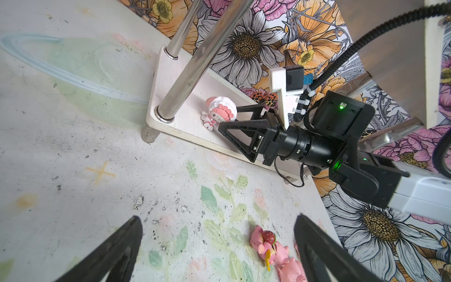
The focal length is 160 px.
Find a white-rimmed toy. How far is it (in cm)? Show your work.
Location: (221, 113)
Edge pixels: (202, 120), (233, 102)
Apparent size = √((233 - 202)² + (120 - 102)²) = 36 px
Actual size ≈ 6.4 cm
Distance from the camera = focal length · actual size / apparent size = 160 · 6.4 / 36 = 28.4 cm
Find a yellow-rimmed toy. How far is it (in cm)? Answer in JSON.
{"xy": [266, 241], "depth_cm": 29.0}
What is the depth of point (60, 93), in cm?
21.7
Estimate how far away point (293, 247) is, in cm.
39.2
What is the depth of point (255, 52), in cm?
59.6
